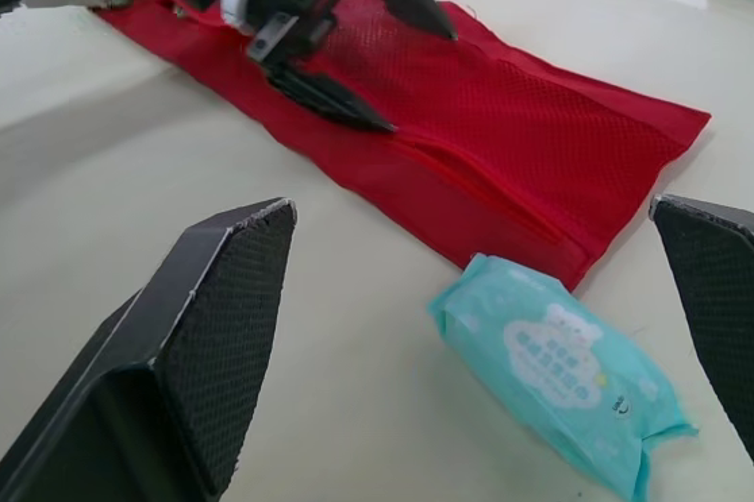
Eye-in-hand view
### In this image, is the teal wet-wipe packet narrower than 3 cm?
No

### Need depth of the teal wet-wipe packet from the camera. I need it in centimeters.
Approx. 18.1 cm

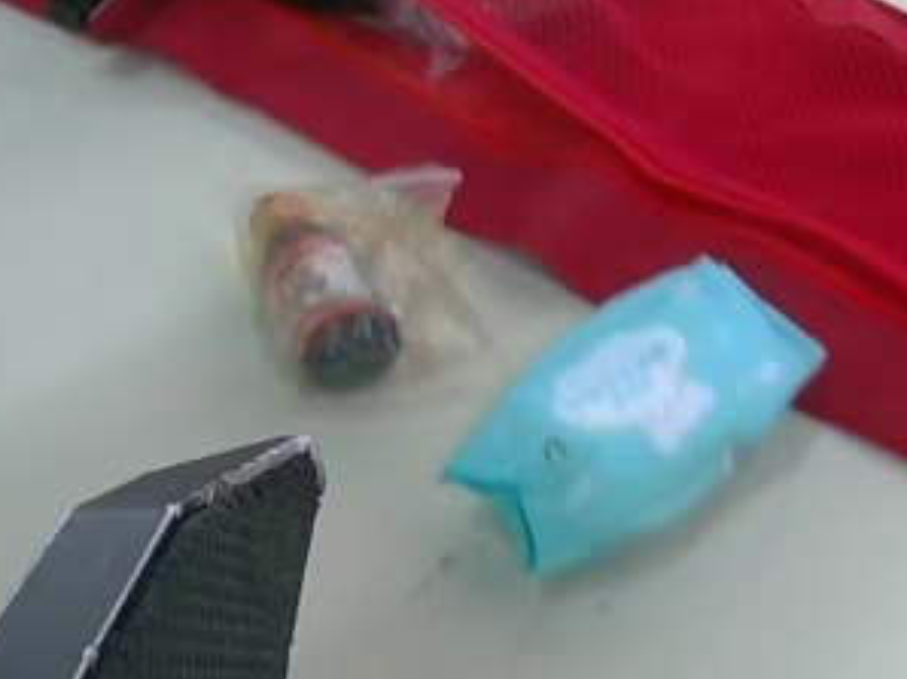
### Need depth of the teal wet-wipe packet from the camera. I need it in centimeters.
Approx. 27.5 cm

